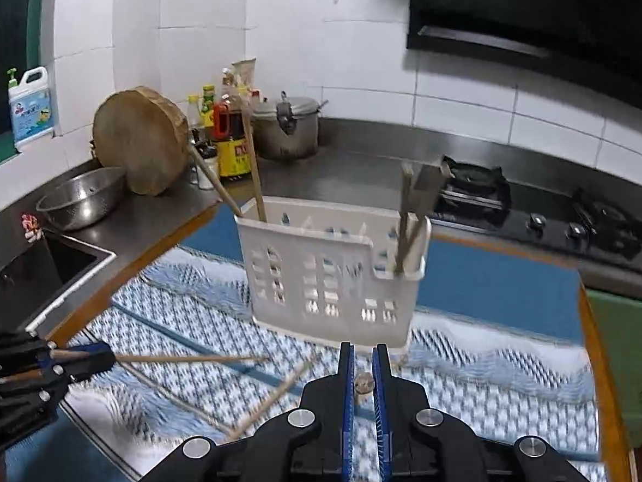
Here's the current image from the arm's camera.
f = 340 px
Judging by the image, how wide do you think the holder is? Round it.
about 19 cm
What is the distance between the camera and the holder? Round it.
about 33 cm
